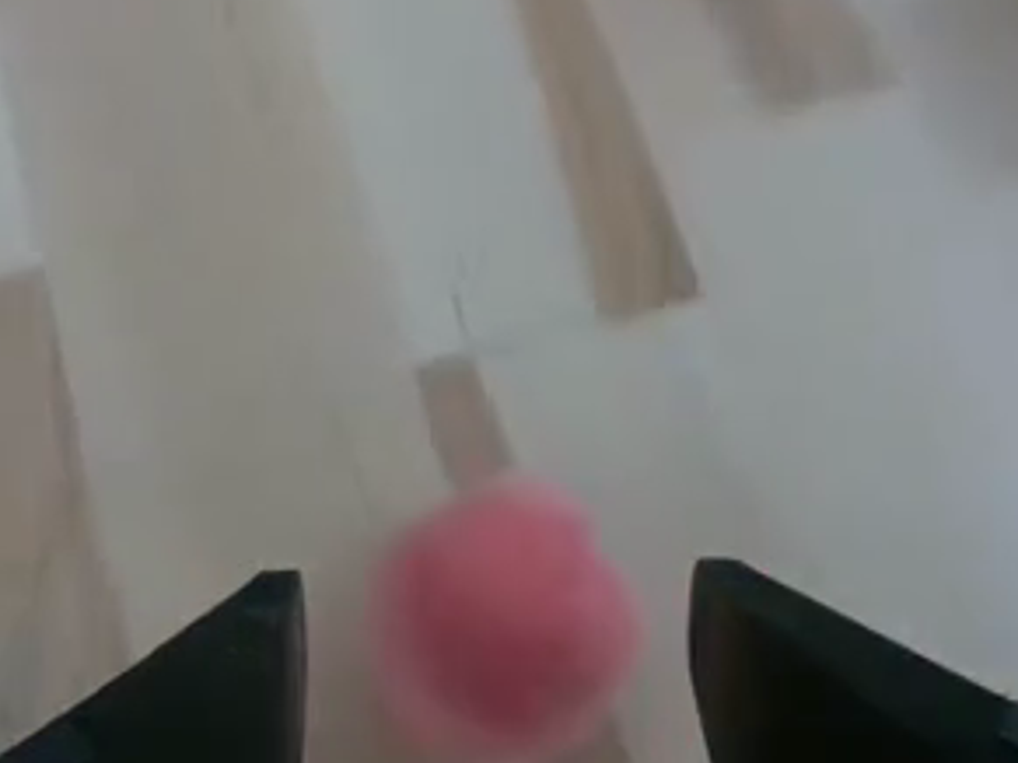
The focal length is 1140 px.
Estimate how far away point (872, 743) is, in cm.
7.3
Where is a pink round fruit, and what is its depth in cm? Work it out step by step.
Position in the image: (505, 621)
Opposite edges: (429, 516), (570, 750)
Size in the image = sqrt((570 - 429)**2 + (750 - 516)**2) = 273 px
Actual size ~ 3.3 cm
Depth = focal length * actual size / size in the image = 1140 * 3.3 / 273 = 13.8 cm
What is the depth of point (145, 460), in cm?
14.5
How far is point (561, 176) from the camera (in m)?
0.16
